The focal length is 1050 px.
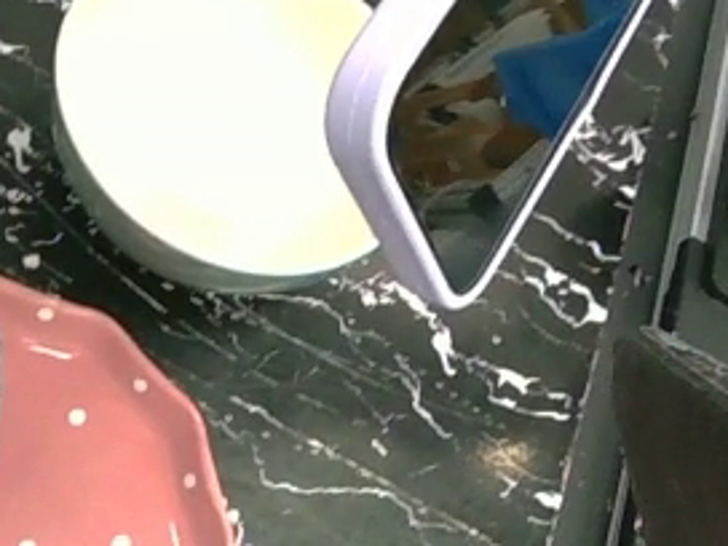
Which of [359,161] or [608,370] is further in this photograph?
[608,370]

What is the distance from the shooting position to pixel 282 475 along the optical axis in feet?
1.414

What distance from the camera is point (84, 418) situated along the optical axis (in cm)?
39.4

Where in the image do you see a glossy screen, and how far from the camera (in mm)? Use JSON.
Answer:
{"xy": [531, 89], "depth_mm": 216}

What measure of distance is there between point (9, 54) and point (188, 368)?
161mm

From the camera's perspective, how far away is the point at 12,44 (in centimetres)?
45.3

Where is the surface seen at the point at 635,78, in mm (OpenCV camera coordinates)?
(162, -116, 624)

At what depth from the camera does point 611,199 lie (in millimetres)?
577

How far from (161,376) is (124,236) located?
0.186 ft

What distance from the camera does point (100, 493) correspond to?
38.7cm

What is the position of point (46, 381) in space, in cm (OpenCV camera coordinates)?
(-12.0, 4.1, 39.3)

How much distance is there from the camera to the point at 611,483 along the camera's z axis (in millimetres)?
506

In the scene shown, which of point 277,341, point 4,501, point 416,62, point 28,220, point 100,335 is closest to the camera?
point 416,62

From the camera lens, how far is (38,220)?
1.400 feet

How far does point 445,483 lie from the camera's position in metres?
0.462

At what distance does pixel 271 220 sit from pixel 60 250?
0.089m

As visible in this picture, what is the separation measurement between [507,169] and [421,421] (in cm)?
26.6

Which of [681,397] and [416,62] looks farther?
[416,62]
